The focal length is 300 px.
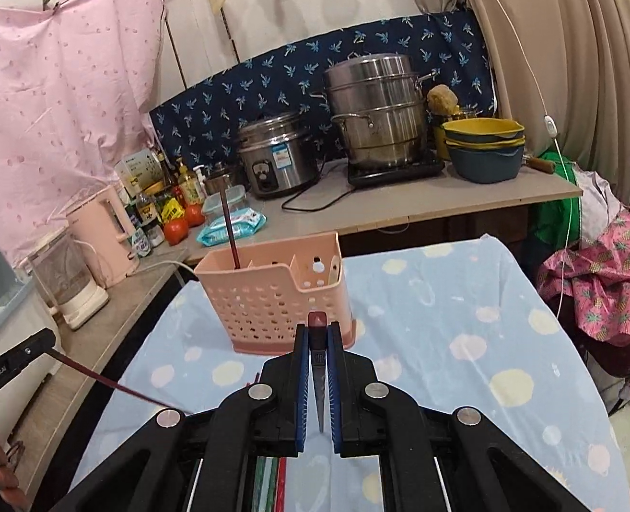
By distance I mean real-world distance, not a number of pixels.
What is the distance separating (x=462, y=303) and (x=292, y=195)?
0.677 metres

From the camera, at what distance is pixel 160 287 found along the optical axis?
620mm

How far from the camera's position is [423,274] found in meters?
0.472

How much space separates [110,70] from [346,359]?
4.322 feet

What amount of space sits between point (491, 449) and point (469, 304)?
382 mm

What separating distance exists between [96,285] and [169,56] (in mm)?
1103

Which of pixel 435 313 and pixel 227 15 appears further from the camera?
pixel 227 15

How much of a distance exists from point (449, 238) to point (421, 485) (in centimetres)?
79.4

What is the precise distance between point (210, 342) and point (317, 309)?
21.3 cm

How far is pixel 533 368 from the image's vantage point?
260 mm

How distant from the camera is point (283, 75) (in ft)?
3.246

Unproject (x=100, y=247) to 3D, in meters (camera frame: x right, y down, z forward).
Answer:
(-0.568, -0.025, 0.640)

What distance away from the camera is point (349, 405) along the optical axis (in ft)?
0.242

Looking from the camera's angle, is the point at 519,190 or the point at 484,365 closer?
the point at 484,365

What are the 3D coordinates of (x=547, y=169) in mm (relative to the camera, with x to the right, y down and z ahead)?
(663, -251, 632)

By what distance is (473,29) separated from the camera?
2.462 ft

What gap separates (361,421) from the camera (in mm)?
69

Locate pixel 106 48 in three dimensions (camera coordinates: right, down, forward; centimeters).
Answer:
(-83.0, -82.6, 73.3)

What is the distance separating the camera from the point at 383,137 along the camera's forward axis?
738 millimetres

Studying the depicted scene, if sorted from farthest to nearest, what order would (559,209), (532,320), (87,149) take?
1. (87,149)
2. (559,209)
3. (532,320)

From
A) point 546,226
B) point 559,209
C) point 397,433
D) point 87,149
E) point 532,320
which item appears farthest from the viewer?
point 87,149

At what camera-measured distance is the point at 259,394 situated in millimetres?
74

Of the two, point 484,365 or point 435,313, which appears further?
point 435,313
